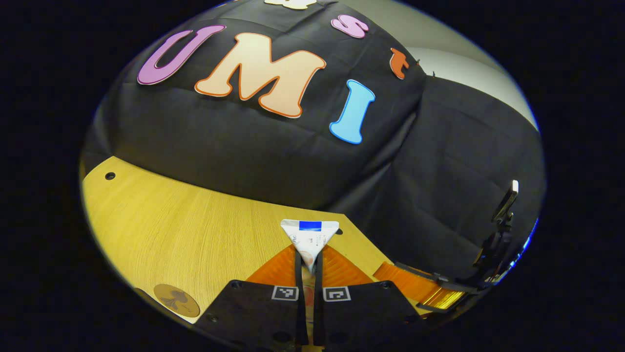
The spot at [273, 93] and the spot at [425, 129]: which one is nearer to the camera?

The spot at [273, 93]

Checking: how far is the spot at [375, 184] from my camera right now in centimeters?

About 78.0 centimeters

The spot at [429, 224] or the spot at [273, 83], which one's closer?

The spot at [273, 83]

Estimate the distance from the camera to the spot at [245, 189]. I need it in centimeters.

About 50.7 centimeters

The spot at [375, 184] from the spot at [245, 189], distance in centimeters?

About 63.0 centimeters

